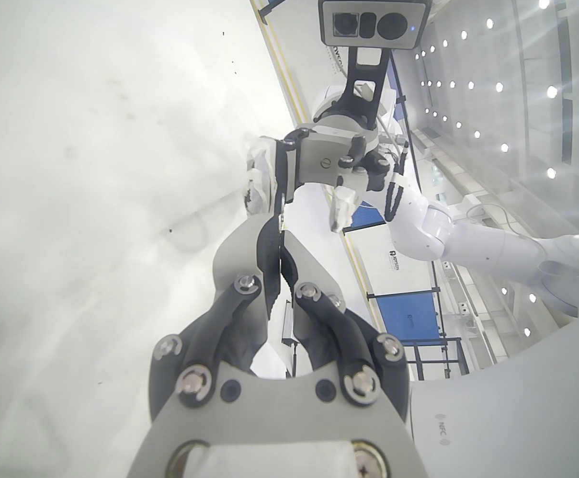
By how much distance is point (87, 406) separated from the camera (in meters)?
0.133

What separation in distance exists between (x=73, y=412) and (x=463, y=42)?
7.035 meters

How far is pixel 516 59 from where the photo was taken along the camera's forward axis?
336.7 cm

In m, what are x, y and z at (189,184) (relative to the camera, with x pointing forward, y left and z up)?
(0.243, 0.108, 0.059)

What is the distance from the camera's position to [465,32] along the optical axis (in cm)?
416.3

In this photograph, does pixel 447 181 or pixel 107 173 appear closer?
pixel 107 173

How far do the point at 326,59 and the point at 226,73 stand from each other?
2.703 metres

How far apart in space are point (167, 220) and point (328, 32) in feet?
0.651

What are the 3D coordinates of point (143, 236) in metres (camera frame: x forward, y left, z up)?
(0.187, 0.122, 0.002)

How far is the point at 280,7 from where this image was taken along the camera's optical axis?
86.97 inches

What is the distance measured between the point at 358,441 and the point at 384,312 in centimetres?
473.4

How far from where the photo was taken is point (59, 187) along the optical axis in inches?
5.38

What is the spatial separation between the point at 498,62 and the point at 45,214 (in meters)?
6.264

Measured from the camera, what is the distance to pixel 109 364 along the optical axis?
0.149 meters

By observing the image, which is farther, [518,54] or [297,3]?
[518,54]

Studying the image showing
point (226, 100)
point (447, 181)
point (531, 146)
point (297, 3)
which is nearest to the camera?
point (226, 100)

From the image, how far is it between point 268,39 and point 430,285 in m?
4.109

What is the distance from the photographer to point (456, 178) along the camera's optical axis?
18.655 ft

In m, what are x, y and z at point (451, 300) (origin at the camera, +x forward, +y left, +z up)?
(4.814, -3.434, -1.294)

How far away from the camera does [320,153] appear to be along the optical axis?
185mm

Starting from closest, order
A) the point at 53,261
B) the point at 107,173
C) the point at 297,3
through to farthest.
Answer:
the point at 53,261, the point at 107,173, the point at 297,3

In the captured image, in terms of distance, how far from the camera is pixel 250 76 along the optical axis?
16.70 inches

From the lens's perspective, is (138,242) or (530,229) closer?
(138,242)
